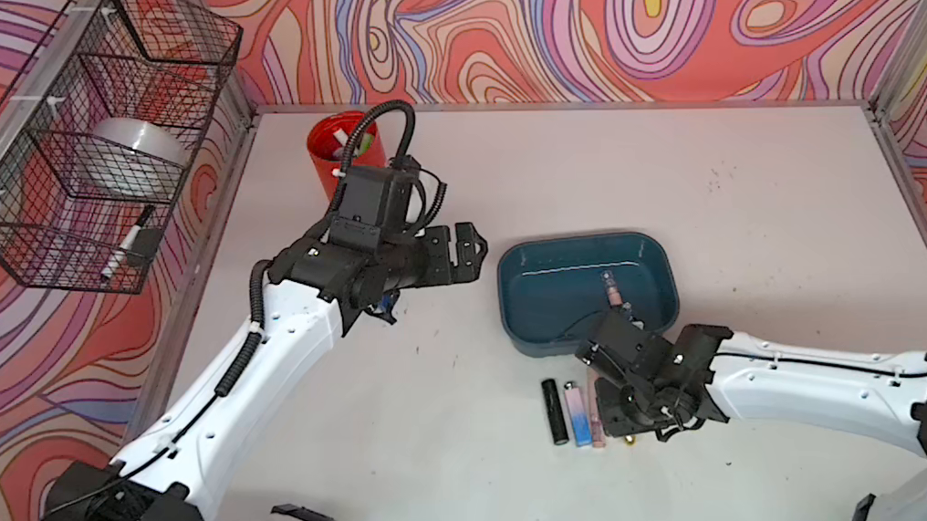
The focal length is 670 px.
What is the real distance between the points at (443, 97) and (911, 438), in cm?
95.6
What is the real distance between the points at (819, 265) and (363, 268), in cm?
73.8
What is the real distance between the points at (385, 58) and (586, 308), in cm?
56.6
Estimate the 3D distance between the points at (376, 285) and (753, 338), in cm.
34.0
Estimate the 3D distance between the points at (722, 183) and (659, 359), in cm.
51.7
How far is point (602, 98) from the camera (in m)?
1.259
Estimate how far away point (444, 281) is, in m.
0.724
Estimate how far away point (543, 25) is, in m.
1.141
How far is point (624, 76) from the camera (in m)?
1.229
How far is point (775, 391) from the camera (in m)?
0.543
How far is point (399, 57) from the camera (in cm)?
118.4
